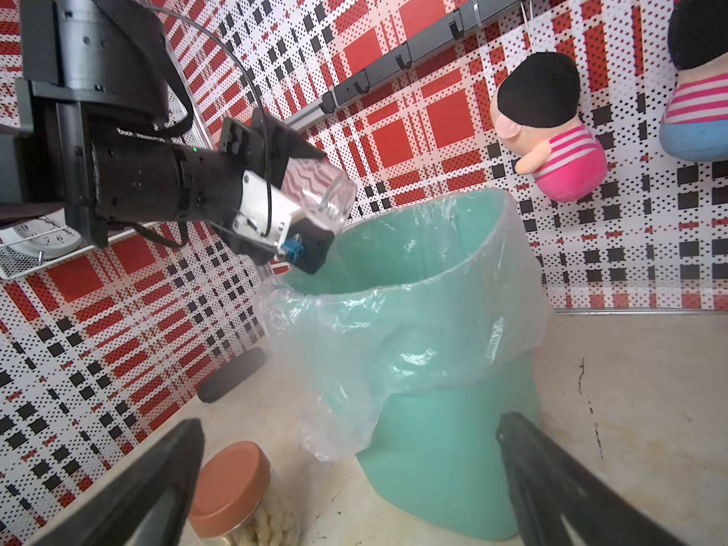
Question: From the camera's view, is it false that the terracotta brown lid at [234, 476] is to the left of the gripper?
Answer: No

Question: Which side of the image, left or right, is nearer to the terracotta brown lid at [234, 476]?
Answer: Left

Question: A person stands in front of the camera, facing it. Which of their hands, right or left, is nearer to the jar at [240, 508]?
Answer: Right

